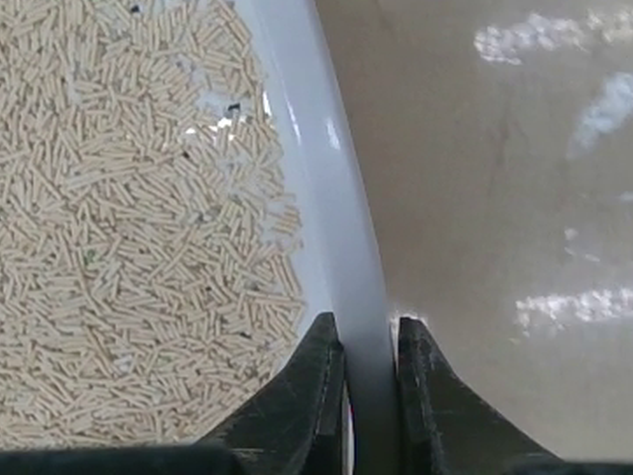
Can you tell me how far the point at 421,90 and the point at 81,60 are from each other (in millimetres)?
97

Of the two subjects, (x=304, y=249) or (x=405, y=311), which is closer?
(x=304, y=249)

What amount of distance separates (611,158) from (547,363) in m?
0.068

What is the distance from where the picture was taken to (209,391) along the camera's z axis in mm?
215

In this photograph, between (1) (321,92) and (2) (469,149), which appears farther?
(2) (469,149)

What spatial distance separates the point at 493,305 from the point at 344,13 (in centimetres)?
10.0

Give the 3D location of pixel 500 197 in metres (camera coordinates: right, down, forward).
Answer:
(0.056, -0.012, 0.206)

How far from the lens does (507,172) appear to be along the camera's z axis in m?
0.204

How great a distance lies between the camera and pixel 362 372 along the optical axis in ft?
0.389

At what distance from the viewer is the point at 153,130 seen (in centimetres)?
20.1

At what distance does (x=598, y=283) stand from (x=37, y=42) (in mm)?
180

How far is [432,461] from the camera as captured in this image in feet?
0.243

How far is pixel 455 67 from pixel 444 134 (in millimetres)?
19

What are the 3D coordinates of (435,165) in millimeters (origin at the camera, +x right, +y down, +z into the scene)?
(36, -22, 206)

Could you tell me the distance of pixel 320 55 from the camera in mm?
114

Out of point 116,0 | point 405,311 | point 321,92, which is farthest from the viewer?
point 405,311

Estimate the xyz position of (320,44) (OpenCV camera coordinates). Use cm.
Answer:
(0.1, -3.1, 11.4)

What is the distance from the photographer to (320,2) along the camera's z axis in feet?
0.655

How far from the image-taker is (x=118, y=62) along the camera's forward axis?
0.199 metres

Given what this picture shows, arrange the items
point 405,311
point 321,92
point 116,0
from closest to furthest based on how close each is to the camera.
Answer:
point 321,92 → point 116,0 → point 405,311

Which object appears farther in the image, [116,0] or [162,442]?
[162,442]

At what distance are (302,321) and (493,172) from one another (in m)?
0.072

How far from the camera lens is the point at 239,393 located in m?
0.213
